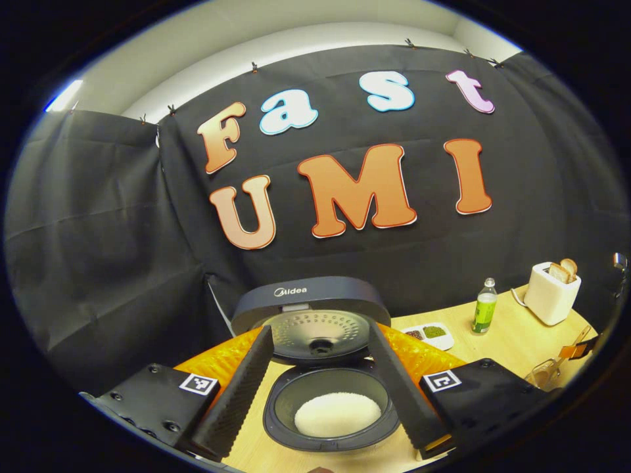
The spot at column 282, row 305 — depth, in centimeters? 21.3 cm
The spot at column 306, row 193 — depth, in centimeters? 73.2 cm
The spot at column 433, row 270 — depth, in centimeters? 64.8 cm
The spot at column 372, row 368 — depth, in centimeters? 32.1 cm
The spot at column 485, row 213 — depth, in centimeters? 54.6 cm
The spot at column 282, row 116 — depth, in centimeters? 69.9 cm
